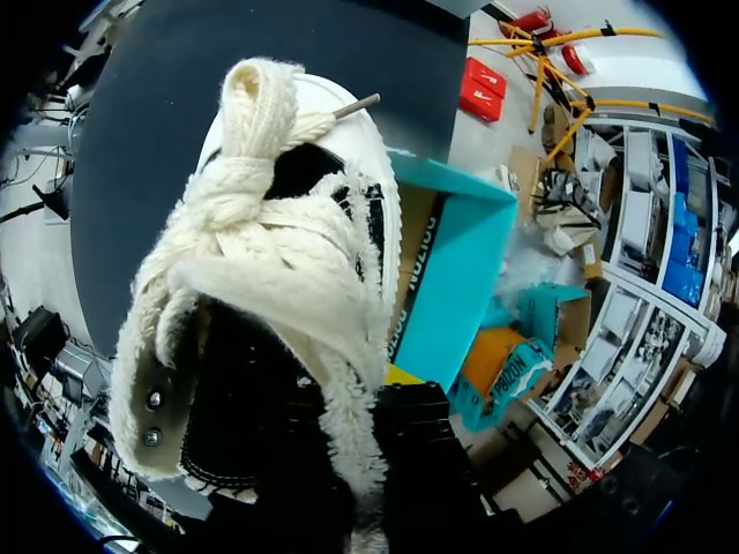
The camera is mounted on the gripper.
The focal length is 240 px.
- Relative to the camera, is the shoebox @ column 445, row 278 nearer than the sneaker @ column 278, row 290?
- No.
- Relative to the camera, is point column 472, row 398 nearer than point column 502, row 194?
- No.
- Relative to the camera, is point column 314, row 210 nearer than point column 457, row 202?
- Yes.
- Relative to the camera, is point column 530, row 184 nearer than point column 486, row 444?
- Yes.
